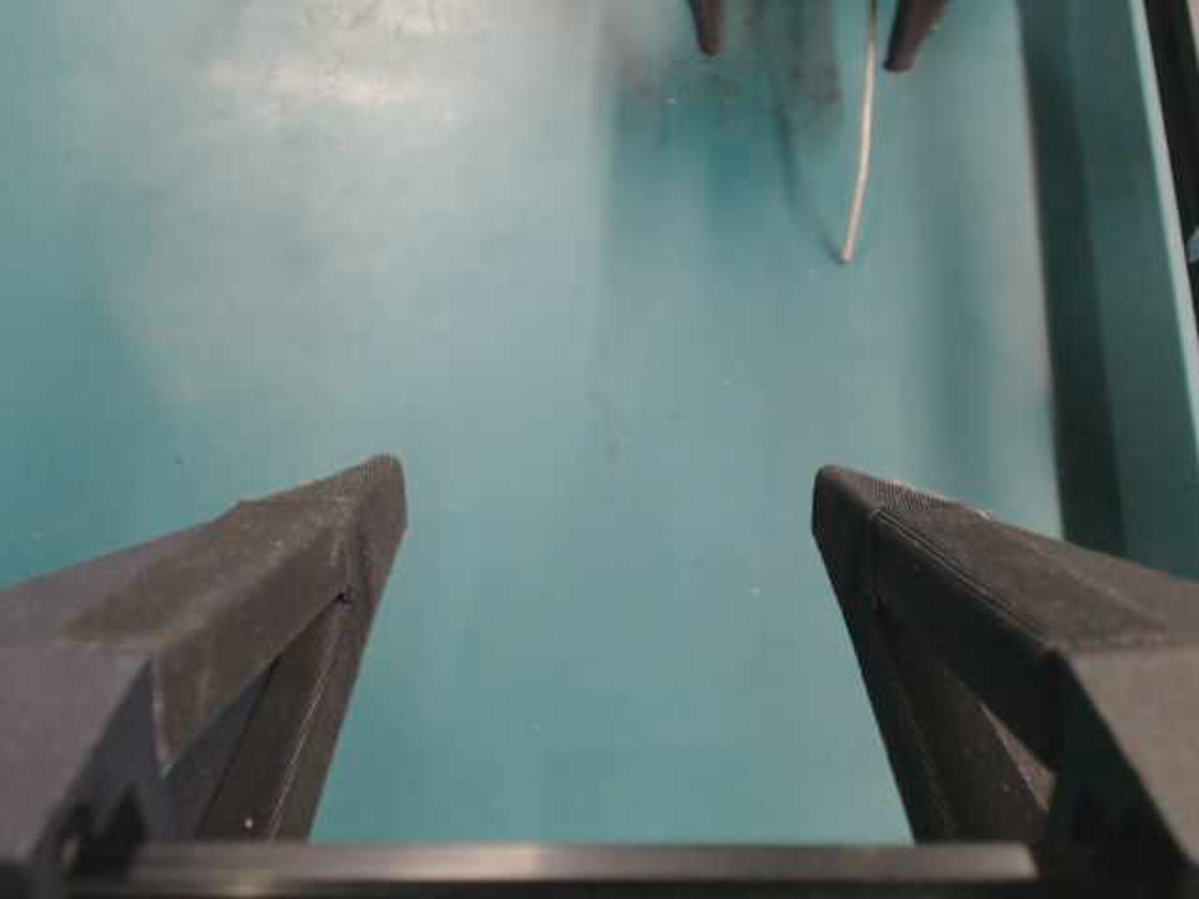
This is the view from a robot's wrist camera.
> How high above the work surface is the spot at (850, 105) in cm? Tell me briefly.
It's 0.0 cm up.
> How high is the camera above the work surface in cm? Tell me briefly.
It's 23.6 cm up.
